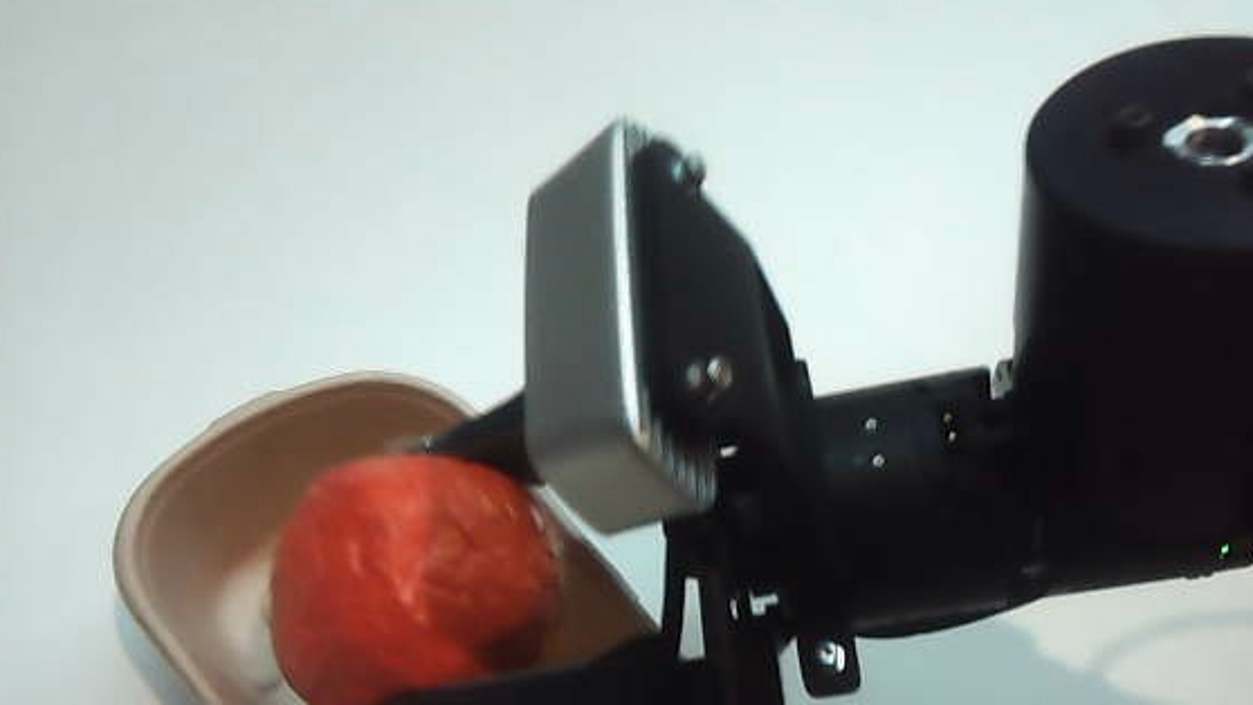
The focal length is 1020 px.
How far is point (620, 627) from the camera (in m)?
0.317
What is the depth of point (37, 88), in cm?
40.4
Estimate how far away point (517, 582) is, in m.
0.262
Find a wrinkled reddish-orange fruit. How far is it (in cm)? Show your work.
Position in the image: (416, 569)
Edge pixels: (273, 635), (538, 518)
Span in the image = sqrt((538 - 273)^2 + (635 - 518)^2) = 290 px
Physical span ≈ 7.4 cm
Distance = focal length * physical span / span in the image = 1020 * 7.4 / 290 = 26.0 cm
